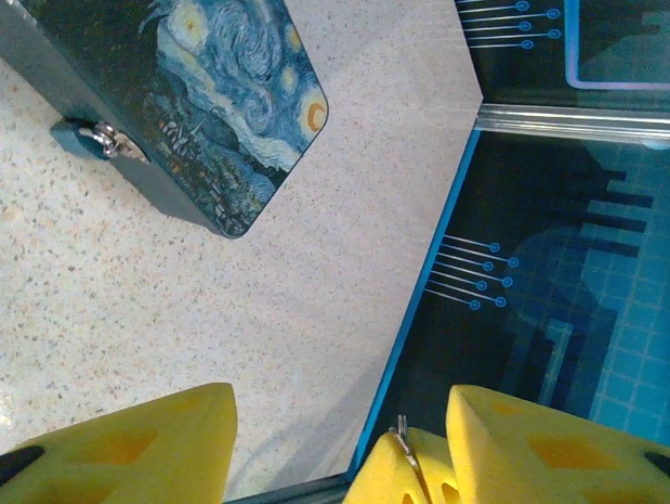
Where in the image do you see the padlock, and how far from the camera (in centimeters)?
(94, 138), 22.6 centimeters

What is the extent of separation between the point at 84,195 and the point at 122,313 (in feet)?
0.290

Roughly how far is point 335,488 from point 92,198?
1.920 ft

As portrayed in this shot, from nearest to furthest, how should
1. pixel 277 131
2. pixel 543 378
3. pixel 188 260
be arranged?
1. pixel 277 131
2. pixel 188 260
3. pixel 543 378

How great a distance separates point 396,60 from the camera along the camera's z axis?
0.512 meters

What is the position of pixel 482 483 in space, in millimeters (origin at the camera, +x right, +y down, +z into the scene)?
(26, 40, 73)

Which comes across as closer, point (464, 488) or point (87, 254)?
point (464, 488)

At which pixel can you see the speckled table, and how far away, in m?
(206, 305), 0.360 m

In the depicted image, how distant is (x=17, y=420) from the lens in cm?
25.9

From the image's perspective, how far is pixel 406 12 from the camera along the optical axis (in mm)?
505

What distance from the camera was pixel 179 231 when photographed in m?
0.321

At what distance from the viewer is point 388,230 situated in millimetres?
597

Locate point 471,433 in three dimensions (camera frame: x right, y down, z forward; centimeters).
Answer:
(2.5, 3.4, 7.8)

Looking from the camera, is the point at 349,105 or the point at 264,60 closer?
the point at 264,60

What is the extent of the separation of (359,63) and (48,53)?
1.112 feet

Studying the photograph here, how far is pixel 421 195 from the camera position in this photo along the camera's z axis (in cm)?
66.1

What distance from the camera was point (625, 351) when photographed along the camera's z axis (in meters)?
0.611

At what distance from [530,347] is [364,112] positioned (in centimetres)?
46.1

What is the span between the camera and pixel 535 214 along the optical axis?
74.0 centimetres
